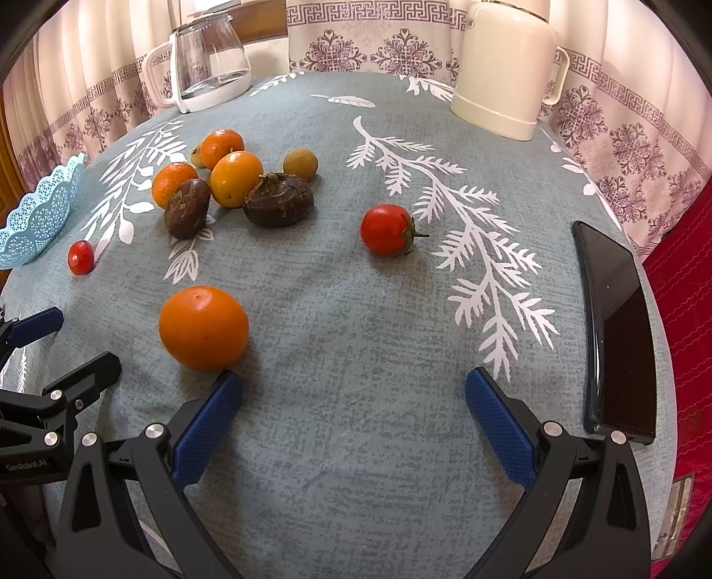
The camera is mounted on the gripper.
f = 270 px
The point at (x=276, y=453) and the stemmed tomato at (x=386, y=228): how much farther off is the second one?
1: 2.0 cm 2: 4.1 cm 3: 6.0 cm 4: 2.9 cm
2
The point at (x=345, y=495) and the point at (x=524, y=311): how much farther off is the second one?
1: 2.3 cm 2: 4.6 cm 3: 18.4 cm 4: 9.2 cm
2
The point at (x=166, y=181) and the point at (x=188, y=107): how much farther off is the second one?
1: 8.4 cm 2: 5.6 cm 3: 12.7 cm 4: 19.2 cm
4
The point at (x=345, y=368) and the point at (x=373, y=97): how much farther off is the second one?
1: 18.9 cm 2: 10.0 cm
1
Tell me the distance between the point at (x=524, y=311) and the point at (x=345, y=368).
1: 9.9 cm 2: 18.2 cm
1
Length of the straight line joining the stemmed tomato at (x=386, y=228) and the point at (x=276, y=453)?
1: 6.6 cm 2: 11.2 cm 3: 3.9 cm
2
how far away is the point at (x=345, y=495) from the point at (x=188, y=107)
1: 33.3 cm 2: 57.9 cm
2
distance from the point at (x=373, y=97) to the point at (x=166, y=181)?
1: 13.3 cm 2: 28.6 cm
2
